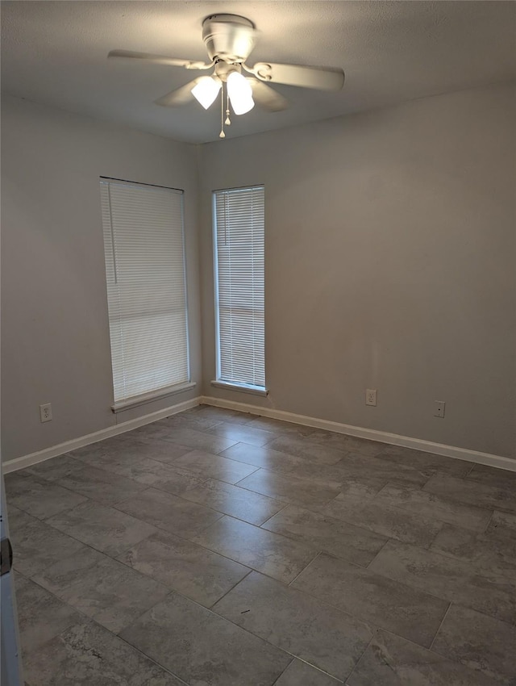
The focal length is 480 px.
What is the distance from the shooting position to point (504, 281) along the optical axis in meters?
3.00

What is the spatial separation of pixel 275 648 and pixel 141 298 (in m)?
2.90

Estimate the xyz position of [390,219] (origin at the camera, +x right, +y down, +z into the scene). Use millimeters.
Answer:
(940, -877, 3381)

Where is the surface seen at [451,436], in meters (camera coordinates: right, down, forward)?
(1.36, 0.65, 3.34)

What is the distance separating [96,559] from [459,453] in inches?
95.1

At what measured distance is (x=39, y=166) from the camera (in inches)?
125

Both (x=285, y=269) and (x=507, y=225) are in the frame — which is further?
(x=285, y=269)

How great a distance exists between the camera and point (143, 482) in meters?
3.03

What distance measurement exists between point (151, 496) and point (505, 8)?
2.97m

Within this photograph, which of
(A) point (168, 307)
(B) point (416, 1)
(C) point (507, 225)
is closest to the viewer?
(B) point (416, 1)

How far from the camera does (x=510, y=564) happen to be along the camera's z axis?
2166mm

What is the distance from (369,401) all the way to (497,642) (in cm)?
204

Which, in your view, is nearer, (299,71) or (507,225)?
(299,71)

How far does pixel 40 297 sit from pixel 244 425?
1873 mm

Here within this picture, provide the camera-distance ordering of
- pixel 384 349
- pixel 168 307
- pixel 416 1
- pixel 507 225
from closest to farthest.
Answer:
pixel 416 1
pixel 507 225
pixel 384 349
pixel 168 307

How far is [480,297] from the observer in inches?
122

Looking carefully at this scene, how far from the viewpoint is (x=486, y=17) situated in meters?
2.06

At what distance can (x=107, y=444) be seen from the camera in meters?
3.67

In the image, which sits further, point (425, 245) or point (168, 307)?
point (168, 307)

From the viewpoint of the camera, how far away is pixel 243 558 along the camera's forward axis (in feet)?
7.34

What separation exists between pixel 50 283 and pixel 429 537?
2.83 m

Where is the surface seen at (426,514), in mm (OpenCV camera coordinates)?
(921, 935, 2602)

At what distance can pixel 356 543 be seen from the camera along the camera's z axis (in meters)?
2.35
